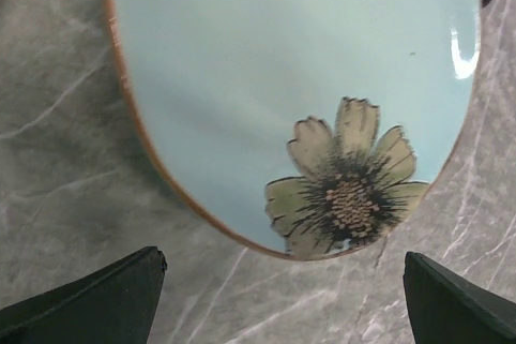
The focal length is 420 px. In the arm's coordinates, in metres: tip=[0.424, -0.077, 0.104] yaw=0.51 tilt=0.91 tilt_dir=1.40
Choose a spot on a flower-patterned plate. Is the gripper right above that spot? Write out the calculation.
Flower-patterned plate: at (297, 83)
Spot straight below the gripper: (240, 240)
Error right in the picture ≈ 0.037 m
Error up in the picture ≈ 0.063 m
Picture right, in the arm's axes = (cos(yaw), sin(yaw)) = (cos(0.51), sin(0.51)) = (0.873, 0.488)
Picture up, in the arm's axes = (-sin(yaw), cos(yaw)) = (-0.488, 0.873)
Move = error right × picture right + error up × picture up = 0.037 × (0.873, 0.488) + 0.063 × (-0.488, 0.873) = (0.002, 0.073) m
New position = tip + move = (0.424, -0.077) + (0.002, 0.073) = (0.426, -0.004) m
Length of the move = √(0.002² + 0.073²) = 0.073 m
Lined up (within 0.02 m)? 0.073 ≥ 0.02, so no
